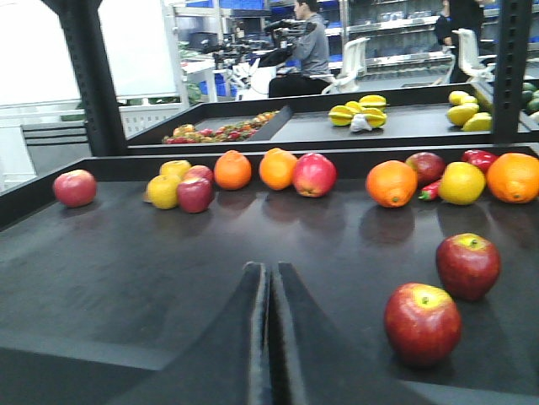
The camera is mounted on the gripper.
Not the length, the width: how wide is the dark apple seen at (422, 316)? 0.075 meters.
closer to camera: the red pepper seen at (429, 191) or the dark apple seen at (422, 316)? The dark apple.
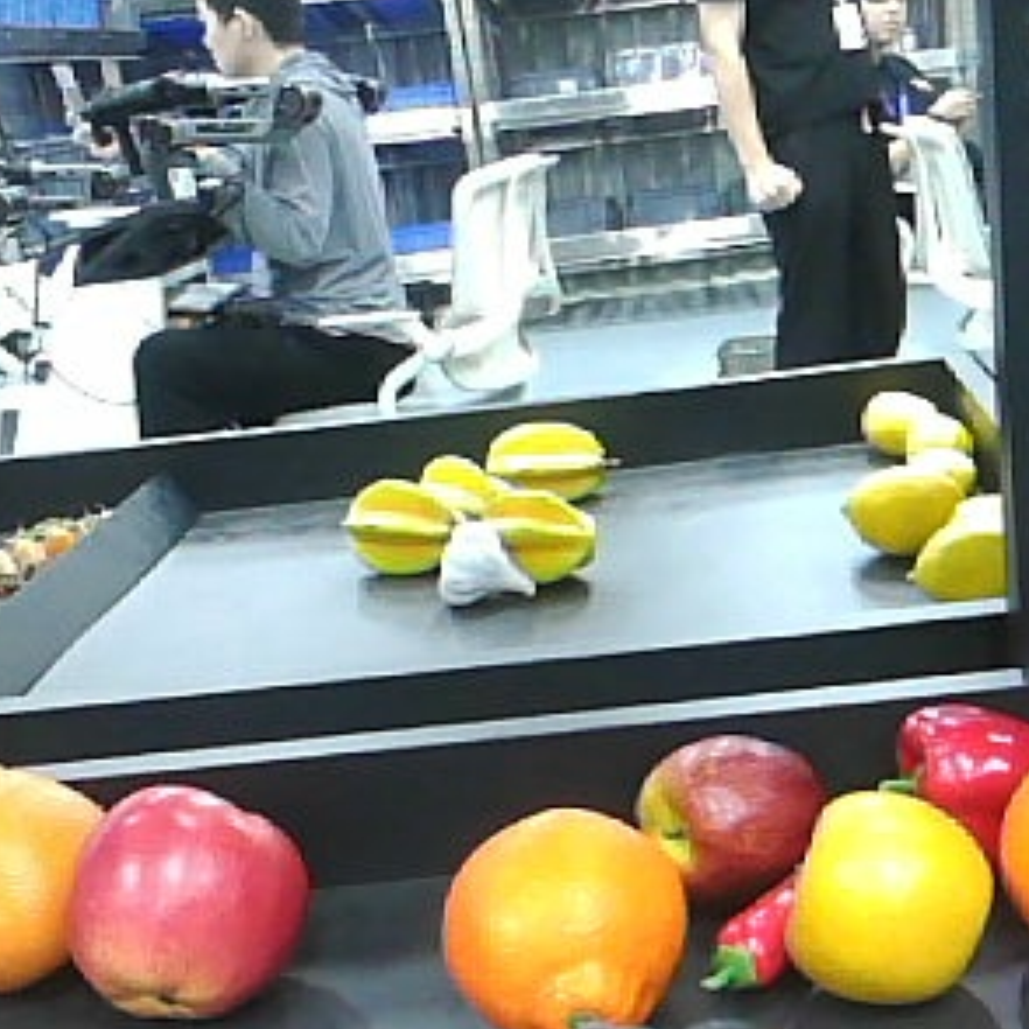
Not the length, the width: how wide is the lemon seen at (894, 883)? 0.071 meters.
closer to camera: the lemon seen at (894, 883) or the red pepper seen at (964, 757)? The lemon.
